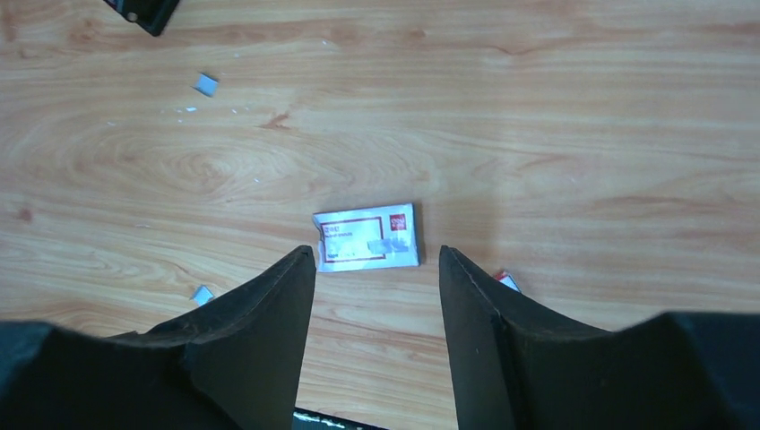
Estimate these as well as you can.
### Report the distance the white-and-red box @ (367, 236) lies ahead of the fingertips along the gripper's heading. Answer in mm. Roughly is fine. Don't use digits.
Sixty-three millimetres.

